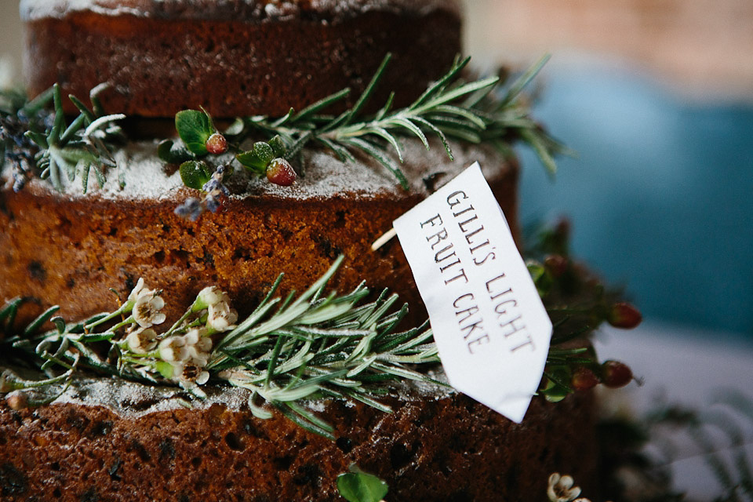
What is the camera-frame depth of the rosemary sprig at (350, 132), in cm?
38.2
